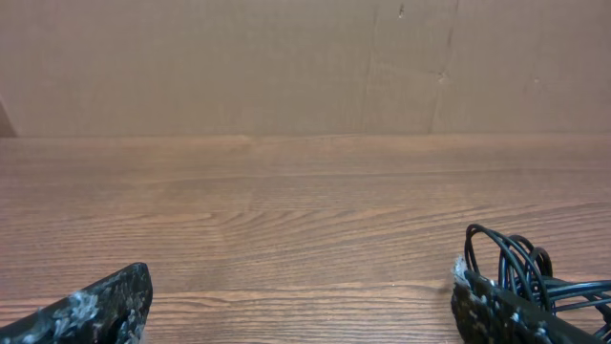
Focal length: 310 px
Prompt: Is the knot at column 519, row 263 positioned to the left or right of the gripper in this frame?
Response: right

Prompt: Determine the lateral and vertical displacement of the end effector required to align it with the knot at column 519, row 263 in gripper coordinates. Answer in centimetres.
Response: right: 16.0; down: 8.9

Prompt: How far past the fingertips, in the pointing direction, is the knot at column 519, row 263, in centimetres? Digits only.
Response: 10.5

